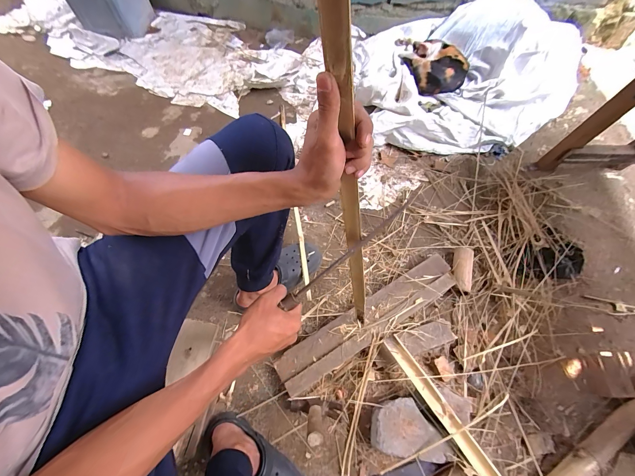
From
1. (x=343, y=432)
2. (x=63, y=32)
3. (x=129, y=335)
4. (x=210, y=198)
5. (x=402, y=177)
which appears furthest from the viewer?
(x=63, y=32)

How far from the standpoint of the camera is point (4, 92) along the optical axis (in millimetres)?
232

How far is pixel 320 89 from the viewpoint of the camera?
9.96 inches

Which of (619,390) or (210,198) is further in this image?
(619,390)

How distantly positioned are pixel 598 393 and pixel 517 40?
119.8 centimetres

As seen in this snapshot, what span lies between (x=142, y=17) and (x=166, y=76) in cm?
33.8

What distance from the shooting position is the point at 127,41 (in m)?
1.220

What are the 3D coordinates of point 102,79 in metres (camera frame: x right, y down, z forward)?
(-0.890, -0.655, 1.144)

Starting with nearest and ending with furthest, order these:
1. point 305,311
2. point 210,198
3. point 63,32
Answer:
point 210,198, point 305,311, point 63,32

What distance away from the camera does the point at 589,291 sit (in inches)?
32.76

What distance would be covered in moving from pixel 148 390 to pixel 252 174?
11.53 inches

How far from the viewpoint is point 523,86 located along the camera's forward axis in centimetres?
106.8

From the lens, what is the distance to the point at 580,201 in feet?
3.125

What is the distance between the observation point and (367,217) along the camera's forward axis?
92.4 centimetres

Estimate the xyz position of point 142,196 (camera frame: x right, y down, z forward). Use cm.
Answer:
(-21.1, -5.0, 33.3)

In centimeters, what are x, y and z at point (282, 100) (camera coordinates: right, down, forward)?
(-14.5, -56.8, 114.6)

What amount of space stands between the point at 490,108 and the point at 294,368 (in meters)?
1.172

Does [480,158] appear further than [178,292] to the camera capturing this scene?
Yes

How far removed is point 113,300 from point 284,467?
0.515 meters

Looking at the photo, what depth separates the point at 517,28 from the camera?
1054 millimetres

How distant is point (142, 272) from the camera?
0.395m

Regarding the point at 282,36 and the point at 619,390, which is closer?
the point at 619,390

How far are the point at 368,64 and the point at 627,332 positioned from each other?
1.277m
